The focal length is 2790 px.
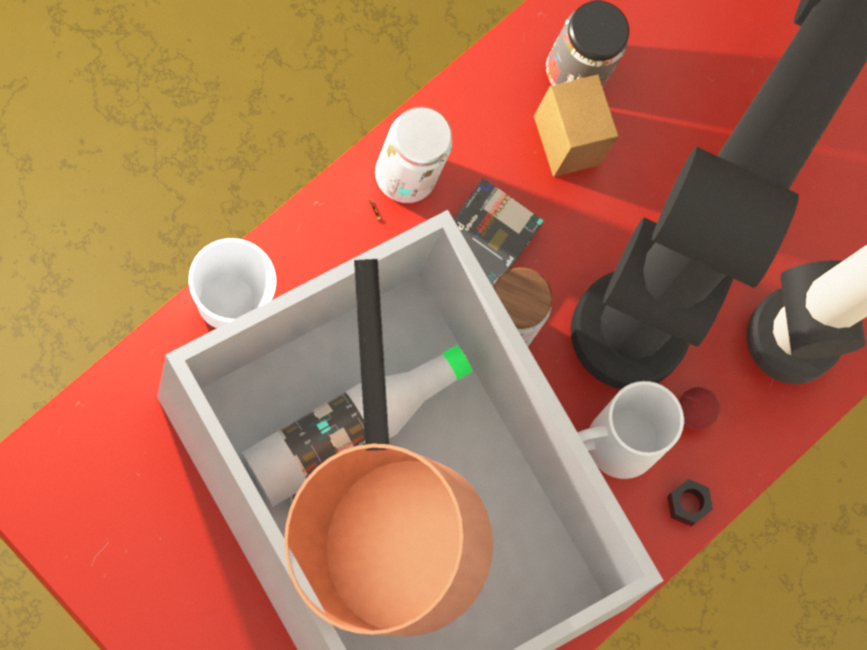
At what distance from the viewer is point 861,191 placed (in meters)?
2.87

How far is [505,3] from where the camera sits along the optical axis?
3.71 m

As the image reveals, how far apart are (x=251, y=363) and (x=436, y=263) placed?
20.8 centimetres

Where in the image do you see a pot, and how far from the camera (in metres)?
(387,517), 2.584 metres

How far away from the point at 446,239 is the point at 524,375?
0.486ft

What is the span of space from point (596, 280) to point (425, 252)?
0.628ft

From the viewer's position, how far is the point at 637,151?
2843 millimetres

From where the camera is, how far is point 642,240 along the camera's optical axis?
256.6 cm

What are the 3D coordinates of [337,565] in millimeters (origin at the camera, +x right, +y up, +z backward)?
(-89, -224, -2593)

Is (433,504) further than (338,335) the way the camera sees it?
No

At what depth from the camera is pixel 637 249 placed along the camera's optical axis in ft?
8.41

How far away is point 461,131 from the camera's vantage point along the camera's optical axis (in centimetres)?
282.2

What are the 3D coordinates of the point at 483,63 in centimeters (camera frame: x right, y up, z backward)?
(5.1, 26.7, -284.4)

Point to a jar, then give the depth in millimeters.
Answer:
(589,43), 2733 millimeters

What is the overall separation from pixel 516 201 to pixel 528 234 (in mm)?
36

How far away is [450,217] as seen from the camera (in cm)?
261.7

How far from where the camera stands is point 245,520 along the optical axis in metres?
2.58

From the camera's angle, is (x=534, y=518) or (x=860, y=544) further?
(x=860, y=544)

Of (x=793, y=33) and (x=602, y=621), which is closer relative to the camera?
(x=602, y=621)
